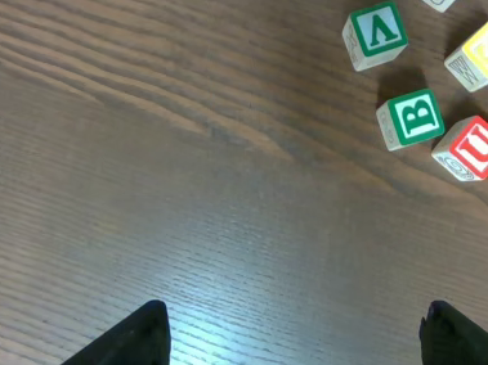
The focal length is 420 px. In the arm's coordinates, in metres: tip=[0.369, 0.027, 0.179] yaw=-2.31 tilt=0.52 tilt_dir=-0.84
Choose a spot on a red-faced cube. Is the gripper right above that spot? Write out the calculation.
Red-faced cube: at (471, 151)
Going straight down, the gripper lands at: (274, 245)
Error right in the image ~ 0.120 m
Error up in the image ~ 0.062 m
Image right, in the arm's axes = (cos(yaw), sin(yaw)) = (cos(-2.31), sin(-2.31)) = (-0.674, -0.739)
Image up, in the arm's axes = (-sin(yaw), cos(yaw)) = (0.739, -0.674)
Move = error right * image right + error up * image up = 0.120 * (-0.674, -0.739) + 0.062 * (0.739, -0.674) = (-0.035, -0.130) m
Target = tip + move = (0.369, 0.027) + (-0.035, -0.130) = (0.334, -0.103) m
Length of the move = sqrt((-0.035)**2 + (-0.130)**2) = 0.135 m
Lined up (within 0.02 m)? 0.135 >= 0.02, so no
